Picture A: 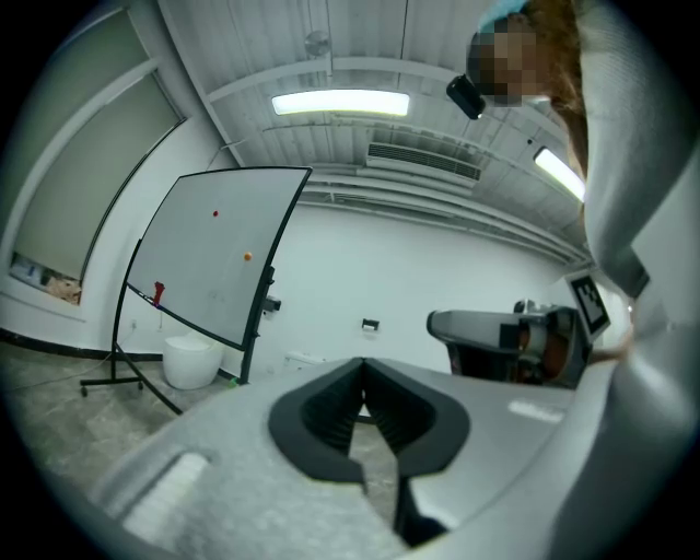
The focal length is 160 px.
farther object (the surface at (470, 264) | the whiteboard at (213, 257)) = surface at (470, 264)
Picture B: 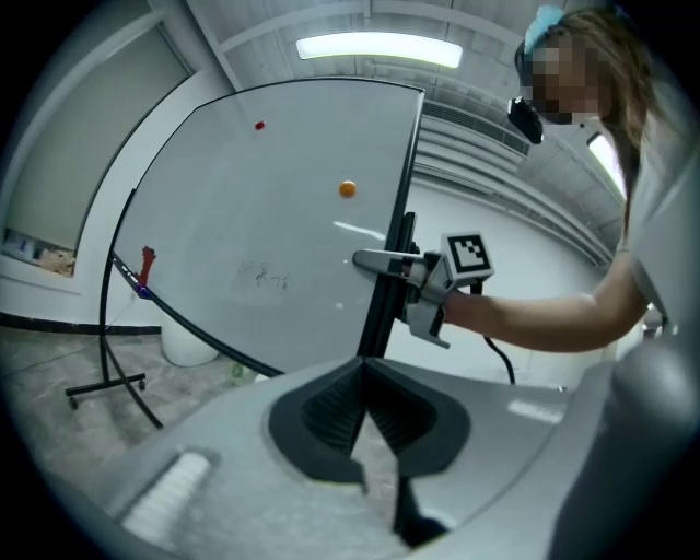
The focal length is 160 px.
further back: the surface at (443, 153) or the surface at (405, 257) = surface at (443, 153)
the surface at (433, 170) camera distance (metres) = 1.5
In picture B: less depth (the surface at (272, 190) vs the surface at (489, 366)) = surface at (272, 190)
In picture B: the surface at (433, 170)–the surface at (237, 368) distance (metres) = 2.8
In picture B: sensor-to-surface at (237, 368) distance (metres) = 1.2
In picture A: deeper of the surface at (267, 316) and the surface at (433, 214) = surface at (433, 214)
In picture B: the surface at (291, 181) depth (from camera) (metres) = 0.3
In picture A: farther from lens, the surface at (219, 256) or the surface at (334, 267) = surface at (334, 267)
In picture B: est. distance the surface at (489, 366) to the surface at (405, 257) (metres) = 1.9
